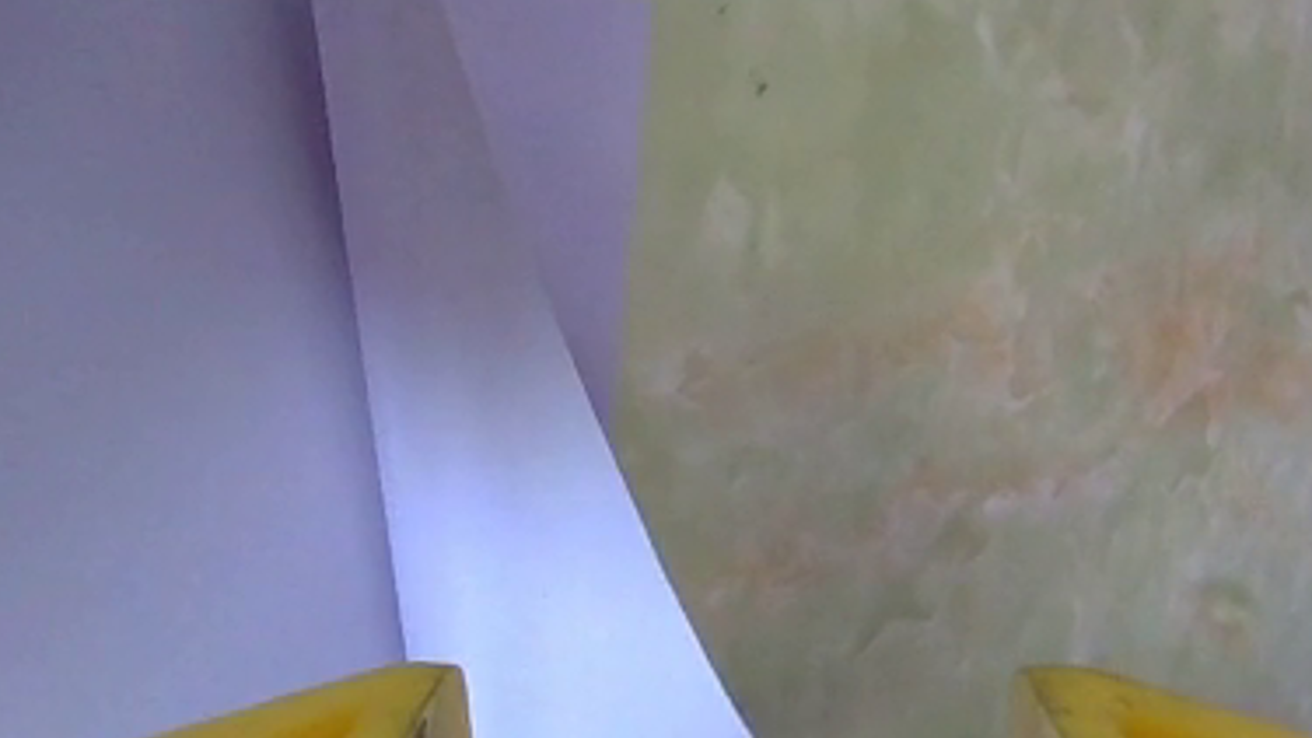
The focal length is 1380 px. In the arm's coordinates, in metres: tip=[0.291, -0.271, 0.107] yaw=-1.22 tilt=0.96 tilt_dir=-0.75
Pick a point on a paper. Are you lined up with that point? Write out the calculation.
Paper: pixel (166, 533)
Going straight down, the gripper lands at: (87, 413)
Error right in the picture: about 0.008 m
Error up in the picture: about -0.017 m
Picture right, in the arm's axes = (cos(yaw), sin(yaw)) = (cos(-1.22), sin(-1.22)) = (0.344, -0.939)
Picture up, in the arm's axes = (-sin(yaw), cos(yaw)) = (0.939, 0.344)
Move = error right * picture right + error up * picture up = 0.008 * (0.344, -0.939) + (-0.017) * (0.939, 0.344) = (-0.013, -0.013) m
New position = tip + move = (0.291, -0.271) + (-0.013, -0.013) = (0.278, -0.284) m
Length of the move = sqrt((-0.013)^2 + (-0.013)^2) = 0.018 m
Lined up (within 0.02 m)? 0.018 < 0.02, so yes
